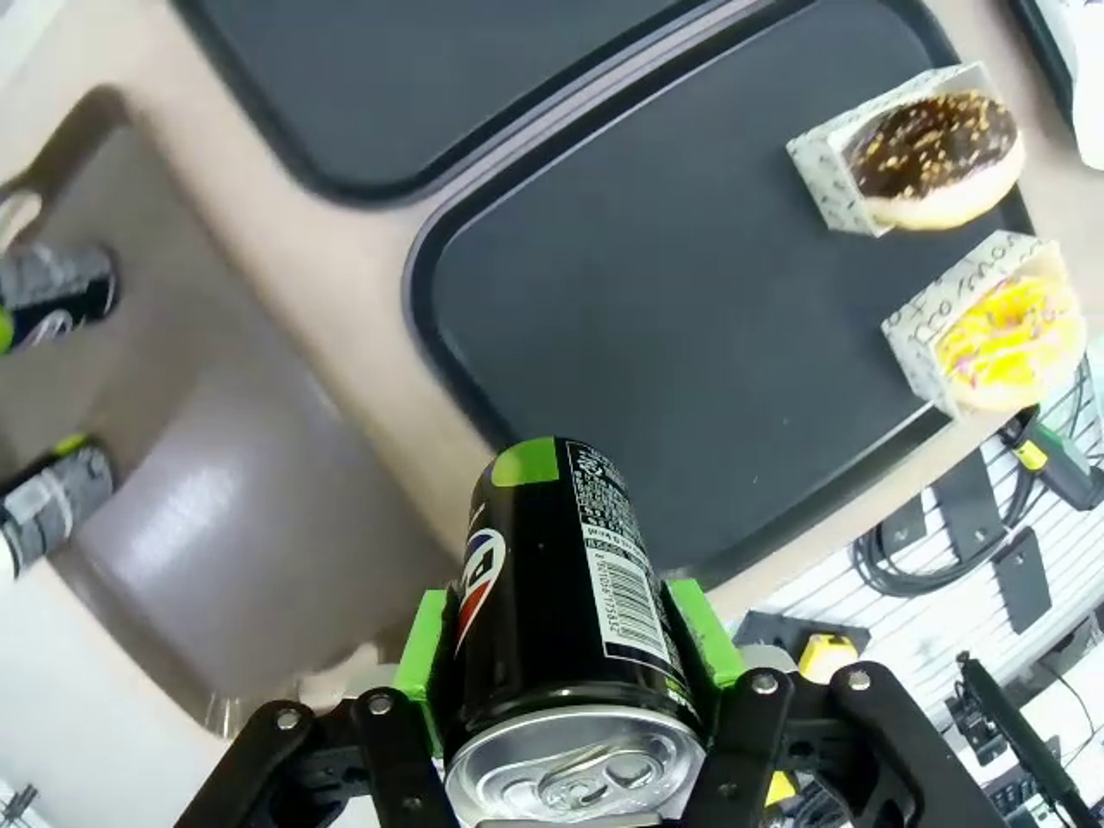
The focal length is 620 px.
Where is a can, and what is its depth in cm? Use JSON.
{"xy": [577, 725], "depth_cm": 9.2}
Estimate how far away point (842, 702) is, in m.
0.090
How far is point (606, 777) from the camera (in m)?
0.098
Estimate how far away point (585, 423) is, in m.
0.341
